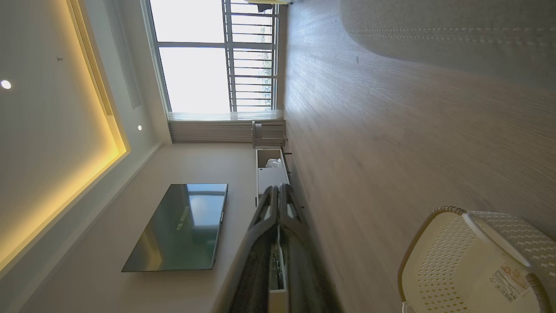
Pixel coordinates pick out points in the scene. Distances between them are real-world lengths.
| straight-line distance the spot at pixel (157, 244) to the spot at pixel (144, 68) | 278.4cm |
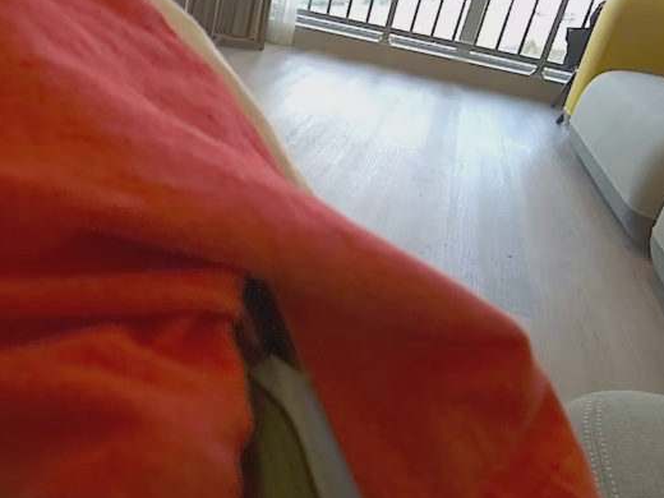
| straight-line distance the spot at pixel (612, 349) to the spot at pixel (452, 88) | 216.7cm |
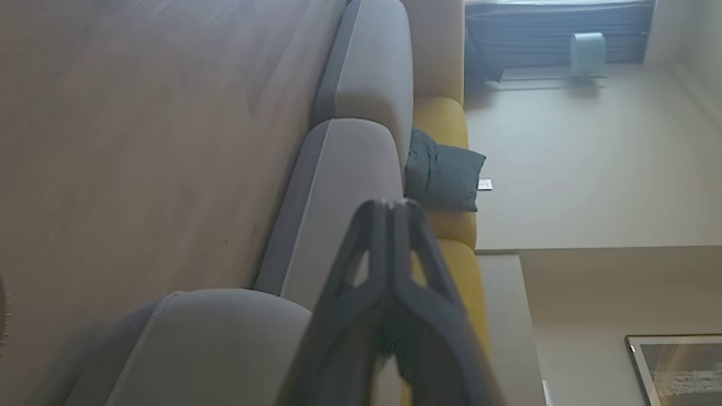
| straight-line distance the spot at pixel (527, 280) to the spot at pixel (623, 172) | 85.9cm |
